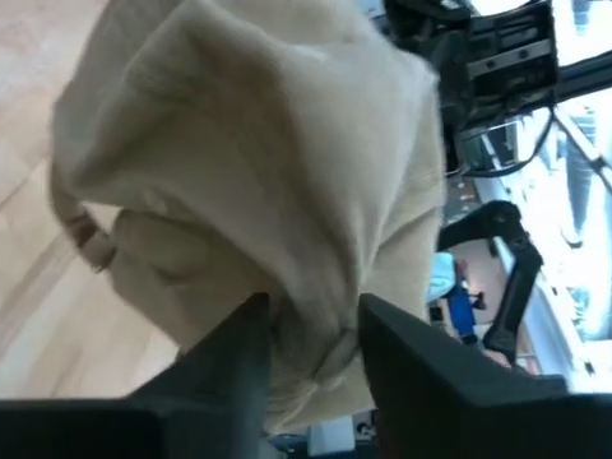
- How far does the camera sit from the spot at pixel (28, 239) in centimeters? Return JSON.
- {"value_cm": 29.9}
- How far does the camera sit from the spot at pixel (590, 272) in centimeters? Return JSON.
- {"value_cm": 437.0}
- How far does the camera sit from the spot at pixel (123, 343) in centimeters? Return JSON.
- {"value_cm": 36.6}
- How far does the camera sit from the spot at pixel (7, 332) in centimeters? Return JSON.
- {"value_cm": 26.6}
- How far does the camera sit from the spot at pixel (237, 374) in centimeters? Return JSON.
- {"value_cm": 6.5}
